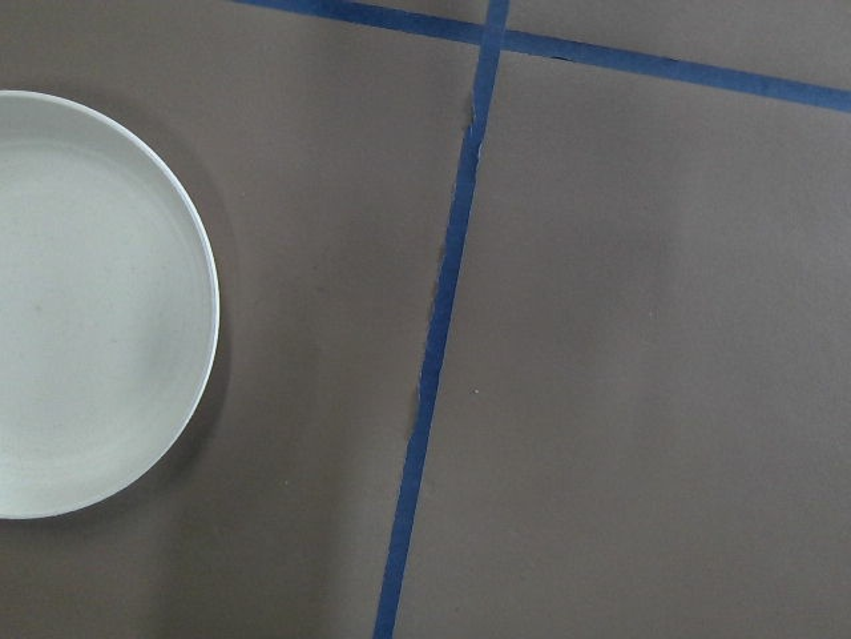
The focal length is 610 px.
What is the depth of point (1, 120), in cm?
29.7
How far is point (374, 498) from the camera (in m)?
0.32
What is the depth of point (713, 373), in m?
0.32
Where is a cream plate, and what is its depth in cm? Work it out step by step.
Position in the image: (81, 305)
Opposite edges: (110, 119), (110, 495)
Apparent size = 495 - 119 = 376 px
True size ~ 18.4 cm
Distance = focal length * true size / apparent size = 610 * 18.4 / 376 = 29.9 cm
